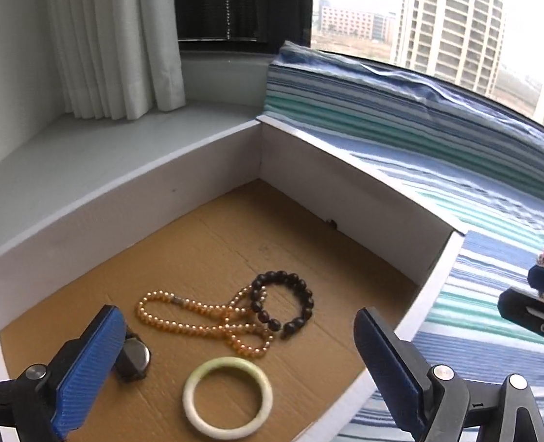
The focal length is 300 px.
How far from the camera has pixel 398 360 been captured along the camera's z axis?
0.080 m

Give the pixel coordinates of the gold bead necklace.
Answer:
[192, 323]

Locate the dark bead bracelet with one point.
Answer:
(283, 303)

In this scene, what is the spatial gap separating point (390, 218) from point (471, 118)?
1.366 feet

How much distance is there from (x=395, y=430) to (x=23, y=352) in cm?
39.9

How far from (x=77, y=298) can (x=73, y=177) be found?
29.2cm

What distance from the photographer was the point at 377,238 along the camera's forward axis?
350 millimetres

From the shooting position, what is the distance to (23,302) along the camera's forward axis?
254 mm

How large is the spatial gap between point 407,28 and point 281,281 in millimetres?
698

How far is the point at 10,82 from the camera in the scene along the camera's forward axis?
1.566ft

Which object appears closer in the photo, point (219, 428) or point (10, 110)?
point (219, 428)

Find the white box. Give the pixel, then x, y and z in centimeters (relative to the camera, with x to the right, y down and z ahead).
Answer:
[352, 190], at (9.6, -3.6, 34.8)

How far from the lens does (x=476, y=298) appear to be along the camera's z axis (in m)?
0.322

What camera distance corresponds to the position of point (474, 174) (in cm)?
54.1

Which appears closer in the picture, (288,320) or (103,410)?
(103,410)

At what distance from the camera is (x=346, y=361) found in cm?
26.4

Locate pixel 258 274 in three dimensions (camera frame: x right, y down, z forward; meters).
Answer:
(-0.015, 0.060, 0.336)

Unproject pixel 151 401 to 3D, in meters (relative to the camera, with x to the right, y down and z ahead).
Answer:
(-0.105, 0.165, 0.220)

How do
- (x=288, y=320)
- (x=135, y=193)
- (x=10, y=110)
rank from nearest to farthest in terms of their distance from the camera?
(x=288, y=320) → (x=135, y=193) → (x=10, y=110)

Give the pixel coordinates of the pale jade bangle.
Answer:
(229, 397)

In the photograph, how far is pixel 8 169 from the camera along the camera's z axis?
49.5 cm
